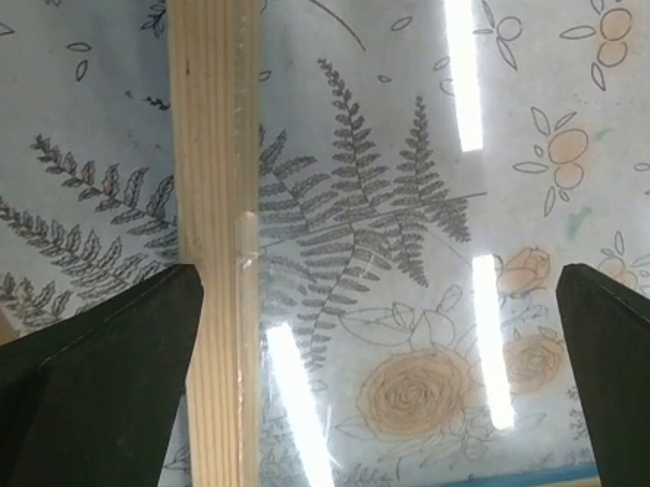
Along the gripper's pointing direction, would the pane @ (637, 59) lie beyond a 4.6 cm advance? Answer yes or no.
Yes
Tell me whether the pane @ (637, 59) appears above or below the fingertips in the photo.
Above
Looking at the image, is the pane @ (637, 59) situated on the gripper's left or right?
Right
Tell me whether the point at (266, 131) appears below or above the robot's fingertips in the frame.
Above
